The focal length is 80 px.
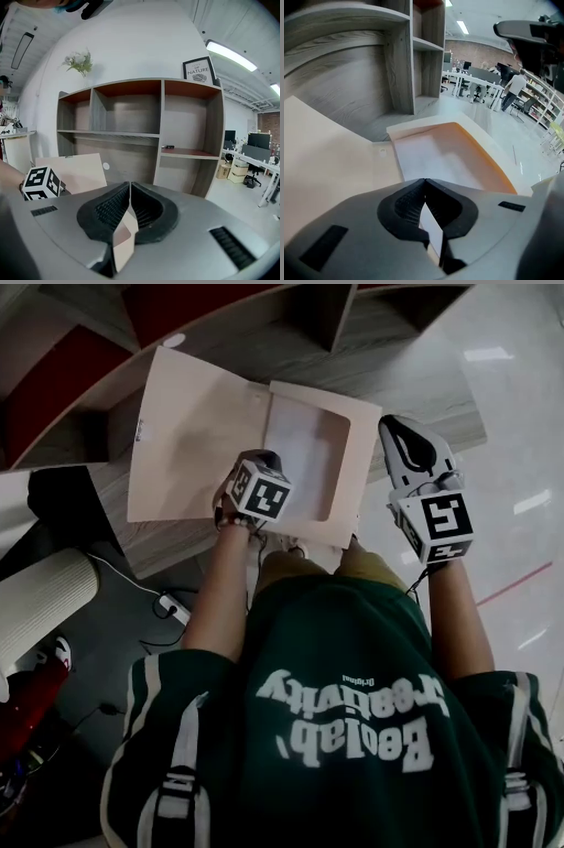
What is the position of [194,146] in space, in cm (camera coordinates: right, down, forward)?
(28.6, 3.3, 40.6)

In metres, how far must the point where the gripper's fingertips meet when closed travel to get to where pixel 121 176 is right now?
0.41

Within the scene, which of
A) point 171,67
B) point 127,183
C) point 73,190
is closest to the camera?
point 127,183

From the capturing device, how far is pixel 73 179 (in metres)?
0.29

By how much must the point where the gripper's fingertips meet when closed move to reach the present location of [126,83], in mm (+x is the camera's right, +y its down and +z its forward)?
(-33, -294, 202)

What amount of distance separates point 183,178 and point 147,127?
350mm

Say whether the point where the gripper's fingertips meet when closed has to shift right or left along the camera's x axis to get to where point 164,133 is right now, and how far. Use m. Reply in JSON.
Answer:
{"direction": "right", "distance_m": 0.150}

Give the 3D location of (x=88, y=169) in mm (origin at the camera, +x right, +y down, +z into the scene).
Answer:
(-258, 153, 354)

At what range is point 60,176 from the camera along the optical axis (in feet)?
0.83

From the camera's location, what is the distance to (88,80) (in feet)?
1.51

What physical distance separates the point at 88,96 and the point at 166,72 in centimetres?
47.7

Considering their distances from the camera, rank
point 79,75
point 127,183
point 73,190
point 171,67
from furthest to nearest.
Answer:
point 79,75 → point 171,67 → point 73,190 → point 127,183

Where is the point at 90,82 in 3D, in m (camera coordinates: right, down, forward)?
(-0.346, -0.420, 0.461)

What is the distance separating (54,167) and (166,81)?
60.4cm

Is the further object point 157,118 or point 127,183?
point 157,118

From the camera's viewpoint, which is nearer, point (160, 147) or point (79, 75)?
point (160, 147)

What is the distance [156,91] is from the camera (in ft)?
1.22

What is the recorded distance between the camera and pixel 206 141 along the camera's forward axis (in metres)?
0.37

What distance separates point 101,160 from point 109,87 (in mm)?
429

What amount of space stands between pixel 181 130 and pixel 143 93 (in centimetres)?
27.9

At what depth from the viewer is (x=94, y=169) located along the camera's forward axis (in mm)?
376

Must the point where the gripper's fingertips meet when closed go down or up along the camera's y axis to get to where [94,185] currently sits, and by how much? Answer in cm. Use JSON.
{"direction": "down", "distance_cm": 17.3}

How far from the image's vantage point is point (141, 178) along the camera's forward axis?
0.45m

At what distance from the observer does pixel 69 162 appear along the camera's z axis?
30.6cm

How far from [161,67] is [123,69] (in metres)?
0.23

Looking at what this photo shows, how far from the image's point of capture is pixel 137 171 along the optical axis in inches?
17.61

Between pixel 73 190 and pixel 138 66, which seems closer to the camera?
pixel 73 190
